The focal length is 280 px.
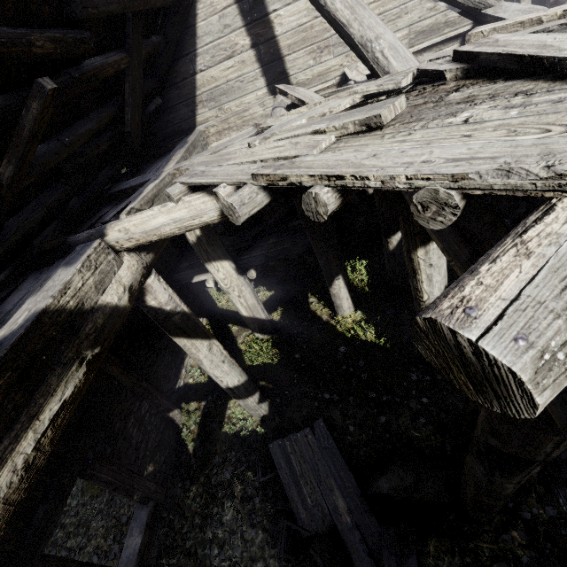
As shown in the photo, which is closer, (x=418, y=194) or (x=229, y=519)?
(x=418, y=194)

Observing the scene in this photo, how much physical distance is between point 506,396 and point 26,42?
406 centimetres

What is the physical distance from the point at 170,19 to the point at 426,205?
6843mm

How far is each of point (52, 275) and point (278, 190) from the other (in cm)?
270

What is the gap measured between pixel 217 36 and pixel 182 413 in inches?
358

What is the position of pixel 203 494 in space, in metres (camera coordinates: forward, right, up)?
(7.19, -2.03, -5.36)

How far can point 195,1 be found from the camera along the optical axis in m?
5.48

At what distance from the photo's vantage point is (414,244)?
12.5 feet

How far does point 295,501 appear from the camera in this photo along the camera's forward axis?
5.98m

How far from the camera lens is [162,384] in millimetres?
7551

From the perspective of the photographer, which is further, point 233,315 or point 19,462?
point 233,315

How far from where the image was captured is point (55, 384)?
2559 mm

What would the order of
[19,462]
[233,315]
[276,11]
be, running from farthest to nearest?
[233,315] > [276,11] > [19,462]

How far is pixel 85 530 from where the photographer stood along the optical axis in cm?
768

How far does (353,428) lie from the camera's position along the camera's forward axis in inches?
247

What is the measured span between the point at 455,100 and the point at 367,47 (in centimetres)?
230

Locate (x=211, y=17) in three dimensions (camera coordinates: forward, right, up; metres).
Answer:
(5.62, -1.43, 5.27)

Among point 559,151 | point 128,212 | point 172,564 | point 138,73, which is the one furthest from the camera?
point 172,564

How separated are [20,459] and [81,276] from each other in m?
1.70

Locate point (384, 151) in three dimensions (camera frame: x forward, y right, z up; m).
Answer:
(1.80, 0.64, 0.84)

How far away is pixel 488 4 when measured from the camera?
5199mm

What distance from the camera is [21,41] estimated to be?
7.80 feet
